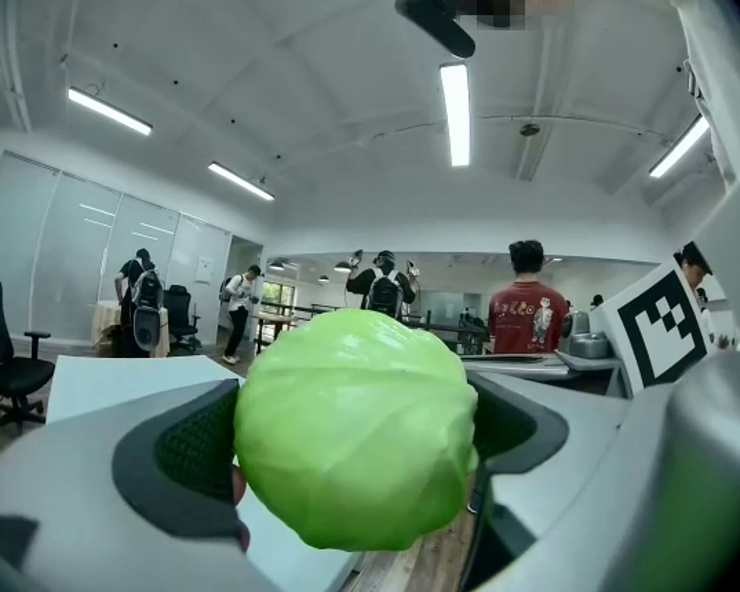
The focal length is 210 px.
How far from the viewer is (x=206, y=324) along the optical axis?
9.940 feet

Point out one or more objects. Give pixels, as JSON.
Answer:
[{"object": "cabbage", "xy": [352, 428]}]

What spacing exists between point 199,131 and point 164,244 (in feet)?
5.923

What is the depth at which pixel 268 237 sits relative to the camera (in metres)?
4.163

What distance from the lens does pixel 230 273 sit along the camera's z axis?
4.176m

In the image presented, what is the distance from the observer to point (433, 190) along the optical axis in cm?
304.3

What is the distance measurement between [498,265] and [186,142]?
5841mm

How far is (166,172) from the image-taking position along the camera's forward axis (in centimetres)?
199.0

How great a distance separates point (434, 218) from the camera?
10.011ft

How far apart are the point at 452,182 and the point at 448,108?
6.104 feet

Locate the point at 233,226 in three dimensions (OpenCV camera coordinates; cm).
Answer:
(-260.7, -132.8, 336.1)

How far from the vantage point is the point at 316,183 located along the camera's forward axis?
3.696 metres

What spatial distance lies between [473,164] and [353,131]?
6.004 ft

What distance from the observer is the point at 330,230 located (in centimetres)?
371.0

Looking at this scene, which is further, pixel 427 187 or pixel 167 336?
pixel 427 187

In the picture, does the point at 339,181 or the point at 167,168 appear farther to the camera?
the point at 339,181

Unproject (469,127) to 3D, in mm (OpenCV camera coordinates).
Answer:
(875, -1394, 1373)

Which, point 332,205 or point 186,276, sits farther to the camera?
point 332,205
